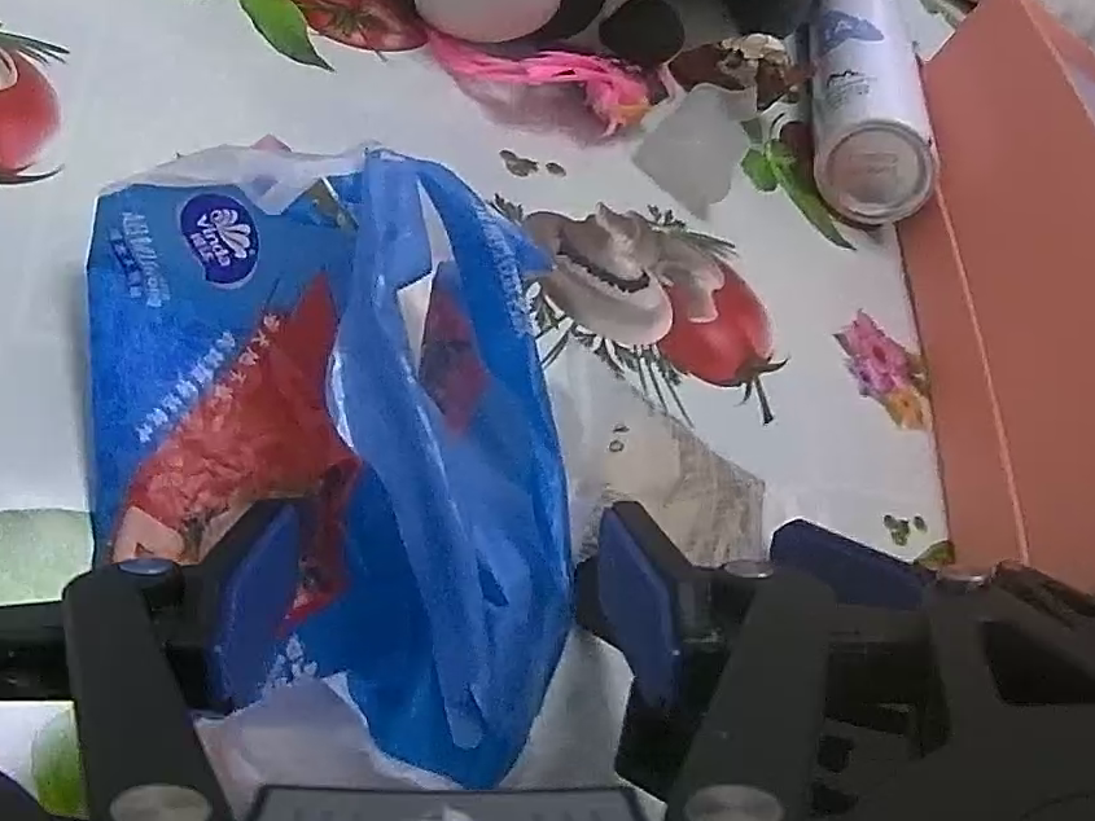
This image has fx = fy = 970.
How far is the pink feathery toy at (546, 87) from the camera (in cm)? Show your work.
Actual size: about 8.1 cm
Edges: (447, 72), (650, 104)
Apparent size = sqrt((650 - 447)^2 + (104 - 72)^2) = 206 px
Depth = focal length * actual size / apparent size = 970 * 8.1 / 206 = 38.1 cm
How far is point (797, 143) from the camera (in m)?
0.454
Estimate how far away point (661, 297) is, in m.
0.329
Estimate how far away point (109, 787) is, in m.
0.061
